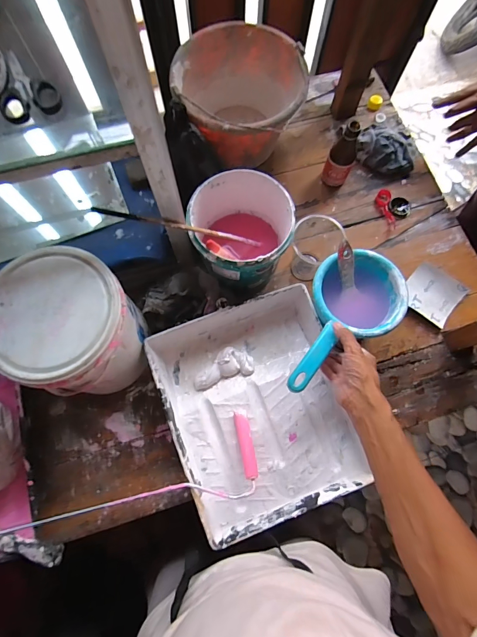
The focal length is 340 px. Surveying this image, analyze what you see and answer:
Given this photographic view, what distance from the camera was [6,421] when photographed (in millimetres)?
548

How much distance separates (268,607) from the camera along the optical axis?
0.986 feet

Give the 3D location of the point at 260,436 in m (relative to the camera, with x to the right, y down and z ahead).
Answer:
(0.037, 0.200, 0.585)

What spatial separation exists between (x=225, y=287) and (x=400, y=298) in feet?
0.947

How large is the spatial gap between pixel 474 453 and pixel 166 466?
1.263 meters

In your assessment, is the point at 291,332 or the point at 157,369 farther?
the point at 291,332

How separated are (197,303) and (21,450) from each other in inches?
14.31

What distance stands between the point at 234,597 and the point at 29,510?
1.191ft

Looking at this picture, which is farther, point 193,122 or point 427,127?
point 427,127

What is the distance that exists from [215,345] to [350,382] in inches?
10.55

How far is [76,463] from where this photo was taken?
0.580m

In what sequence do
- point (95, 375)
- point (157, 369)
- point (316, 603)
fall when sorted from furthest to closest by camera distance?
1. point (157, 369)
2. point (95, 375)
3. point (316, 603)

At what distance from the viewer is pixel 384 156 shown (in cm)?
71.9

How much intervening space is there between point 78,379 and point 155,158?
0.925 ft

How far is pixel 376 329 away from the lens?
1.714 ft

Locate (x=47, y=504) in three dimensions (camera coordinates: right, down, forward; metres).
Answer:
(-0.313, 0.304, 0.563)

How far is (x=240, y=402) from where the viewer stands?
59.7 cm

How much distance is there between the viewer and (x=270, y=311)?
643mm

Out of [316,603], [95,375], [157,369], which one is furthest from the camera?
[157,369]

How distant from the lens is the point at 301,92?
0.605 metres

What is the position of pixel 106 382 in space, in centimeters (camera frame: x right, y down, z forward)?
(-20.7, 10.1, 54.0)

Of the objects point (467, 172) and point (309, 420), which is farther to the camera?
point (467, 172)

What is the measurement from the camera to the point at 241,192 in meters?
0.608
